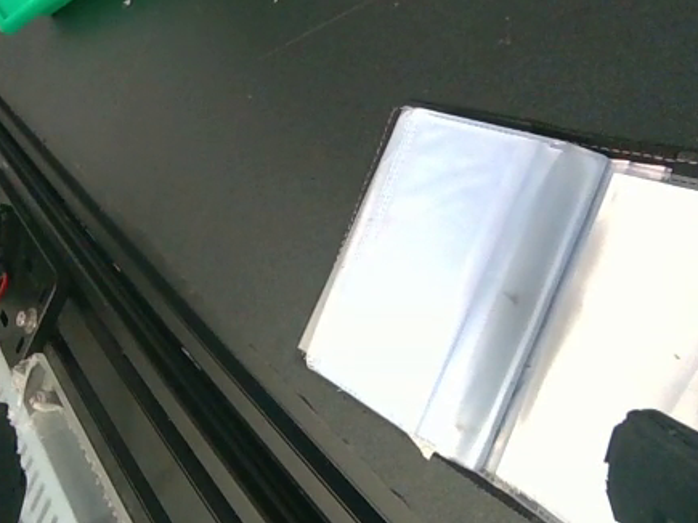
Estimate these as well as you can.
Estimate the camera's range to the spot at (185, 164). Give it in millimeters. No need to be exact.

around 314 mm

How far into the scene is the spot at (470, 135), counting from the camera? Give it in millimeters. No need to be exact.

around 198 mm

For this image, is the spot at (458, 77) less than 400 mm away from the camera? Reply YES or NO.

YES

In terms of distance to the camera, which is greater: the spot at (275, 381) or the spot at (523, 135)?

the spot at (275, 381)

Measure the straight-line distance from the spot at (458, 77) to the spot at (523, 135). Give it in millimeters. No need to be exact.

around 44 mm

